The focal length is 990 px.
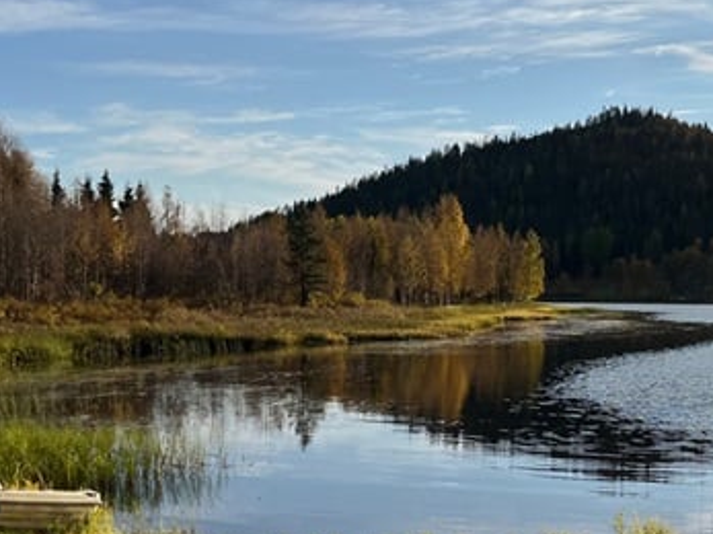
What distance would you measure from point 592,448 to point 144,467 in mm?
9898

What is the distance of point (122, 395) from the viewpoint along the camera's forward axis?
1212 inches

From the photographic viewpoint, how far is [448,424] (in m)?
26.0

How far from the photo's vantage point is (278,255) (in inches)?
3162

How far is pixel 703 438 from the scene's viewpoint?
22946 millimetres

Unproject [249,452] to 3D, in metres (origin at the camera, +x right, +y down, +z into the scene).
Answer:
(-2.24, 3.96, 21.14)

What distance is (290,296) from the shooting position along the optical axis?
260ft

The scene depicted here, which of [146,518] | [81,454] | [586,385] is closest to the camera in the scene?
[146,518]

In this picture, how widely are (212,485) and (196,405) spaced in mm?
11656

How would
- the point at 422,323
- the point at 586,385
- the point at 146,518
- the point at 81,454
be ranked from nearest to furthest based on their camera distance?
the point at 146,518
the point at 81,454
the point at 586,385
the point at 422,323

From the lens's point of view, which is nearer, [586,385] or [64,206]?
[586,385]

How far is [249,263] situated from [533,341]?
29.1 meters

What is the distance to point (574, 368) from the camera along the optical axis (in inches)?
1621

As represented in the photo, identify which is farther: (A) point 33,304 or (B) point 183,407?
(A) point 33,304

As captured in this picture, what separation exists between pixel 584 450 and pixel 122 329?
103 ft

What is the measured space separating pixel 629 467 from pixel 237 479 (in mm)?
7776

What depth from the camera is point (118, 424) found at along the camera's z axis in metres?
24.3

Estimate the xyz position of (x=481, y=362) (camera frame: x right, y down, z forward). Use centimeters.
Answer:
(568, 433, 4418)

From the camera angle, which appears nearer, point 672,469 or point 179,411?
point 672,469

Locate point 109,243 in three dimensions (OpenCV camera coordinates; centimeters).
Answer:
(-1784, -163, 7494)

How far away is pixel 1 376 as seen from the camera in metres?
35.1

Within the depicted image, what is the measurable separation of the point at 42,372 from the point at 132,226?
43.9 meters

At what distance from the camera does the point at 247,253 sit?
80554mm
